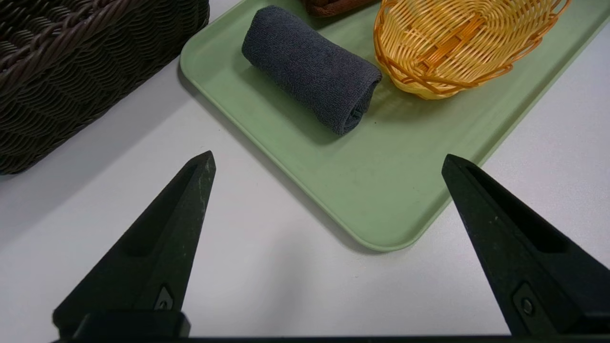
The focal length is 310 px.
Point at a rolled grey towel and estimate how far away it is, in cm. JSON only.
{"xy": [310, 66], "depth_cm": 23.2}
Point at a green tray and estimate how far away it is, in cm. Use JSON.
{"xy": [381, 190], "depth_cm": 24.5}
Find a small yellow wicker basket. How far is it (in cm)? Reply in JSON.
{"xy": [457, 43], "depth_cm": 27.3}
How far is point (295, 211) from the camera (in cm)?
24.4
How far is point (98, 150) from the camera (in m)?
0.269
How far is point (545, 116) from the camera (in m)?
0.263
